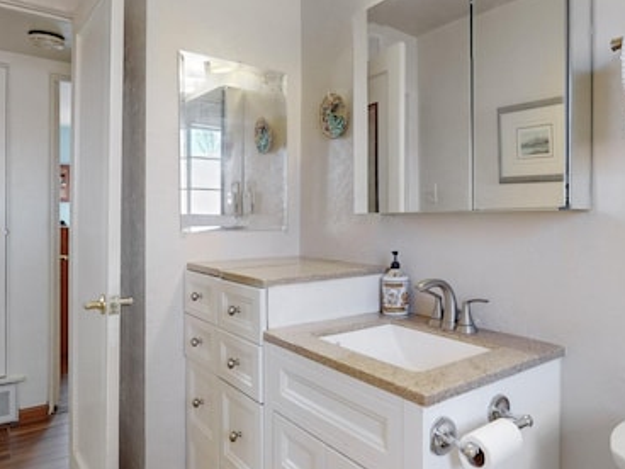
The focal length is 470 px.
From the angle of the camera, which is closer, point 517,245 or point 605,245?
point 605,245

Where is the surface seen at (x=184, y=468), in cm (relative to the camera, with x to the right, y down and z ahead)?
(-45, 87, 193)

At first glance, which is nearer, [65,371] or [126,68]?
[126,68]

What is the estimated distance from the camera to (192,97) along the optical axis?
193 centimetres

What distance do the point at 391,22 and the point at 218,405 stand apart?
1402 millimetres

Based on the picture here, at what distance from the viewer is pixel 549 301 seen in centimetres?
113

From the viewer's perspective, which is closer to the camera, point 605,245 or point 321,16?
point 605,245

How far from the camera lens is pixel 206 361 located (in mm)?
1750

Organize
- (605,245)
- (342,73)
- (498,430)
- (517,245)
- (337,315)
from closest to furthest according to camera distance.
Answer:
(498,430), (605,245), (517,245), (337,315), (342,73)

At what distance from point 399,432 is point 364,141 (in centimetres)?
109

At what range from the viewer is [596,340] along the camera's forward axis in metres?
1.03

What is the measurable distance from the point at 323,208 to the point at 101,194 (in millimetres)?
794

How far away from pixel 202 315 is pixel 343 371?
841 millimetres

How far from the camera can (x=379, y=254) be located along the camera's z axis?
1743mm

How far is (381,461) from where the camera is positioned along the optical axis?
3.12ft

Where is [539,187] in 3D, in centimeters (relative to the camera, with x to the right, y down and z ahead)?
(57, -12, 109)

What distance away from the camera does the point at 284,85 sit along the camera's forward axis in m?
2.14

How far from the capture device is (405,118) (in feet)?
5.05

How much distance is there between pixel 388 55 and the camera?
5.24 ft

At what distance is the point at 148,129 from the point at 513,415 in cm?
155

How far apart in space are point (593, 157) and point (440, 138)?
489 mm

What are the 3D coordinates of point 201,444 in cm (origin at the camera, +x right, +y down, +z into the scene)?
(-37, 74, 181)

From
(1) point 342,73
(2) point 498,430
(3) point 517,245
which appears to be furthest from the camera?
(1) point 342,73
